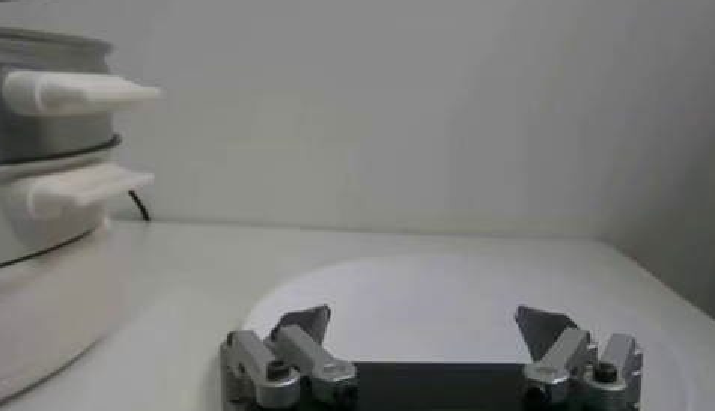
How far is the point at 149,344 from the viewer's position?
390 millimetres

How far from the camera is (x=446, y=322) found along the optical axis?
1.373 feet

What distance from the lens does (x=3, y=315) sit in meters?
0.29

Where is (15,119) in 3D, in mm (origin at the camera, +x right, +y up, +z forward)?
(-182, 46, 282)

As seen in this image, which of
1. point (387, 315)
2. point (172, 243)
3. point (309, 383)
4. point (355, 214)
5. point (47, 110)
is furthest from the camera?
point (355, 214)

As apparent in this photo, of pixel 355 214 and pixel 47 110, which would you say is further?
pixel 355 214

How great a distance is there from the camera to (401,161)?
0.67 m

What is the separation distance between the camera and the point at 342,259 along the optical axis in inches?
22.76

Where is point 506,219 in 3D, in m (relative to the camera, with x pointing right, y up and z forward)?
(0.210, -0.019, 0.687)

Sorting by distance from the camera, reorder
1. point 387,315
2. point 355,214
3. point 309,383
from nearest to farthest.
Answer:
point 309,383
point 387,315
point 355,214

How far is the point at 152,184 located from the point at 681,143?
2.385 feet

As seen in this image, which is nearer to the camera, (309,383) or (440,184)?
(309,383)

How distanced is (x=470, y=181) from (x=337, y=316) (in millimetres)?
332

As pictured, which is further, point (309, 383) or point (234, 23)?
point (234, 23)

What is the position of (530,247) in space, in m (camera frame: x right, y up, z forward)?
(0.231, -0.056, 0.648)

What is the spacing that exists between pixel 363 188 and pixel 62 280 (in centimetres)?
41.2

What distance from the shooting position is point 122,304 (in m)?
0.43

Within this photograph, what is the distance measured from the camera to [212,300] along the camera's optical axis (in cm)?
46.6

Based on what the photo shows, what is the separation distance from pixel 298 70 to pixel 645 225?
53.0 centimetres

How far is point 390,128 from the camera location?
664mm

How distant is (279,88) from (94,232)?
0.35 meters

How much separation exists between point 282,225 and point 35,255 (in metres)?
0.40

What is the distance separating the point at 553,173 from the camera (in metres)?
0.67
